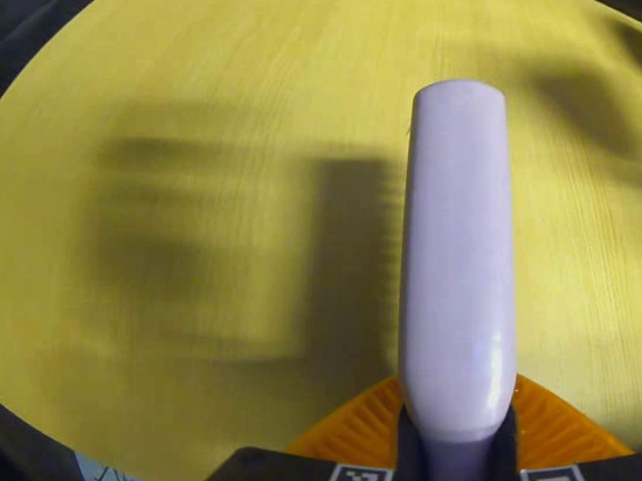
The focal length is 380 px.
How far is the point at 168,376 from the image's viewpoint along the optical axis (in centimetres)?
19.0

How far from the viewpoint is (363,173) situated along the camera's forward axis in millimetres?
238

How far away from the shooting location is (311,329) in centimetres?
20.0

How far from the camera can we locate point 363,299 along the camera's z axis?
0.677ft

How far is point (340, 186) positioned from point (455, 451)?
7.18 inches

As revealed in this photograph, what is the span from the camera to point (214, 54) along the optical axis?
11.04 inches

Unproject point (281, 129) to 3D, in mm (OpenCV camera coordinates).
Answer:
(-31, -85, 250)

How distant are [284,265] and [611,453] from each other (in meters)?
0.185

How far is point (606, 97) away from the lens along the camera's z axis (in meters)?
0.278

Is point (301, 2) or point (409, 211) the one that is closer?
point (409, 211)

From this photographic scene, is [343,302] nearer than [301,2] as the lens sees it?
Yes

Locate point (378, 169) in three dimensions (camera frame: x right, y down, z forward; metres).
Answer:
(0.037, -0.052, 0.239)

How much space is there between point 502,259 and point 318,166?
0.516ft

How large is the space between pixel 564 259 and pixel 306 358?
0.591 feet

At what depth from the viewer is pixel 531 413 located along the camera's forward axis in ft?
0.314

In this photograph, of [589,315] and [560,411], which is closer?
[560,411]

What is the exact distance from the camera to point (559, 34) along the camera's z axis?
321mm

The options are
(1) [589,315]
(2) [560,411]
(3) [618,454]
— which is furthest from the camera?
(1) [589,315]

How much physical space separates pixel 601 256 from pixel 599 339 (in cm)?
7.1

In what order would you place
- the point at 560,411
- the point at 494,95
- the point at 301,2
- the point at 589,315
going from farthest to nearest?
the point at 301,2 → the point at 589,315 → the point at 494,95 → the point at 560,411

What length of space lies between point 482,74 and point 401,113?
10.3 centimetres

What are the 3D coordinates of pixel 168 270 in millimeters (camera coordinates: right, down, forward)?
(-93, 21, 212)

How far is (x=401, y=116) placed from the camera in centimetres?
25.7
